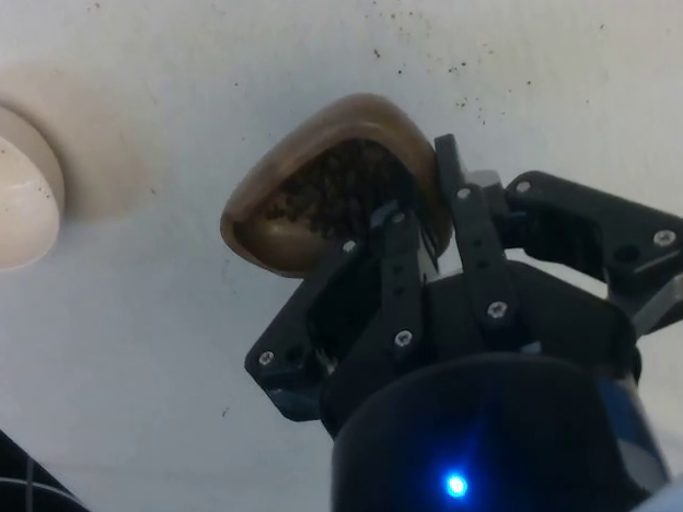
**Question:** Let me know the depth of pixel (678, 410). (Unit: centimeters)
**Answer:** roughly 59.0 cm

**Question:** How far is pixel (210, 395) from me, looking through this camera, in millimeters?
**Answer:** roughly 606 mm

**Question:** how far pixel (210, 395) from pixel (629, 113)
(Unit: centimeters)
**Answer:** roughly 41.4 cm

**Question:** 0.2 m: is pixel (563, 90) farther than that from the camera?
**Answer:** yes

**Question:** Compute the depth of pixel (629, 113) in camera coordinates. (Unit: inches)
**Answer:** roughly 16.1 in

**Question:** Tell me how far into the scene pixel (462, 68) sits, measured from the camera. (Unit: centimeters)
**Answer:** roughly 39.6 cm

